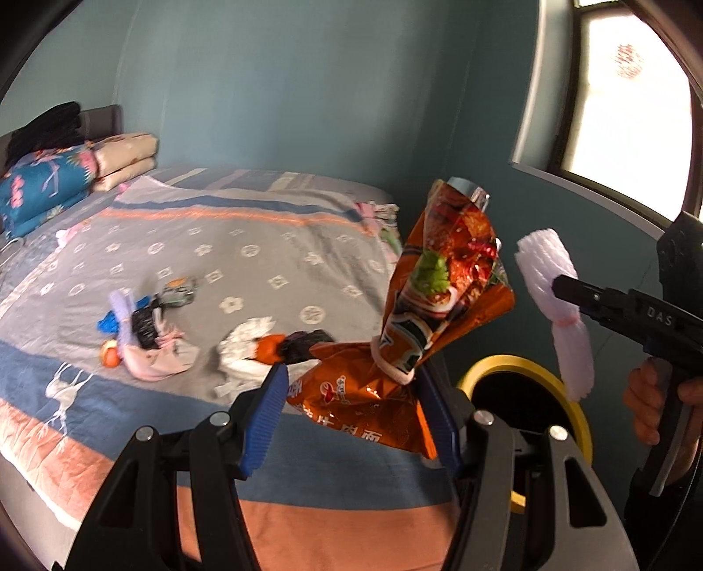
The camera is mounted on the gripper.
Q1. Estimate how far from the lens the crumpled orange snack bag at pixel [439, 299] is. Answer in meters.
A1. 0.087 meters from the camera.

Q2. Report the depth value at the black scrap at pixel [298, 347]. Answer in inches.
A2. The black scrap at pixel [298, 347] sits about 14.5 inches away.

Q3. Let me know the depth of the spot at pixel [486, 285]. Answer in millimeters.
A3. Approximately 91 millimeters.

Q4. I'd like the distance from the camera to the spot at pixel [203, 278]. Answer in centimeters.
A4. The spot at pixel [203, 278] sits about 52.9 centimeters away.

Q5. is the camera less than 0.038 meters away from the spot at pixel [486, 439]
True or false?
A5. false

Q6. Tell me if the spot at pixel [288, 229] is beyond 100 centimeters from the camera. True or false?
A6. false

